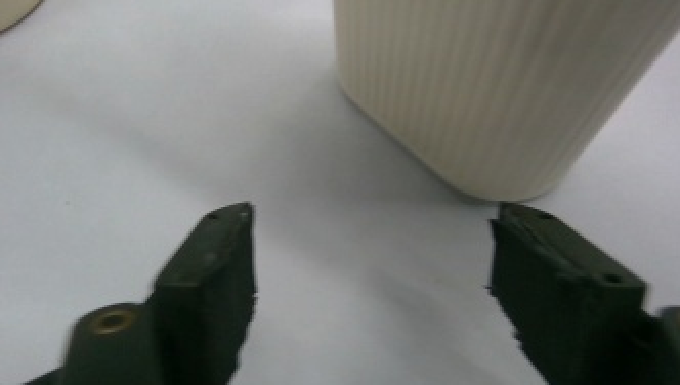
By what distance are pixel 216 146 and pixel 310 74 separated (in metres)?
0.049

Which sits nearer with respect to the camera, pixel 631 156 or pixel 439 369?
pixel 439 369

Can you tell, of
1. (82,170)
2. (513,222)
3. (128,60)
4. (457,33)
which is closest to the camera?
(513,222)

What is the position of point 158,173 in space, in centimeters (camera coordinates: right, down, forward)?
(-6.7, -0.7, 16.4)

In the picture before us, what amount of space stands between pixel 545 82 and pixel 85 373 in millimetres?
110

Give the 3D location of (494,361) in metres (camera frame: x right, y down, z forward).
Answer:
(0.045, 0.049, 0.128)

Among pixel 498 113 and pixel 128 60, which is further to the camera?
pixel 128 60

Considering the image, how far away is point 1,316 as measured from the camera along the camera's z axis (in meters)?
0.140

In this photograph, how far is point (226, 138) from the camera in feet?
0.559

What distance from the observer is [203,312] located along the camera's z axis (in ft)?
0.219

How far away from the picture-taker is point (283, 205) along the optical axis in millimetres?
155

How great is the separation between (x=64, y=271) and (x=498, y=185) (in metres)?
0.146

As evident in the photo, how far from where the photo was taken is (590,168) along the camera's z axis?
0.518 ft

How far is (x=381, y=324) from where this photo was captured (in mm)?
134

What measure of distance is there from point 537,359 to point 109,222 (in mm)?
140

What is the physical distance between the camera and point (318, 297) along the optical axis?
13.9cm

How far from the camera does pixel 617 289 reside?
6.6cm

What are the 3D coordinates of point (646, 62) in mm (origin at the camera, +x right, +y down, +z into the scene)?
(73, -31, 107)

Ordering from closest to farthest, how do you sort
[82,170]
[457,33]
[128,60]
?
[457,33] < [82,170] < [128,60]

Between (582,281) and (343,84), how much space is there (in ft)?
0.404

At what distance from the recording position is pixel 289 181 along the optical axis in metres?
0.160

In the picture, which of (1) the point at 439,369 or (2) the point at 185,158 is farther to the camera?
(2) the point at 185,158

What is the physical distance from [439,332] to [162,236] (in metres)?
0.096
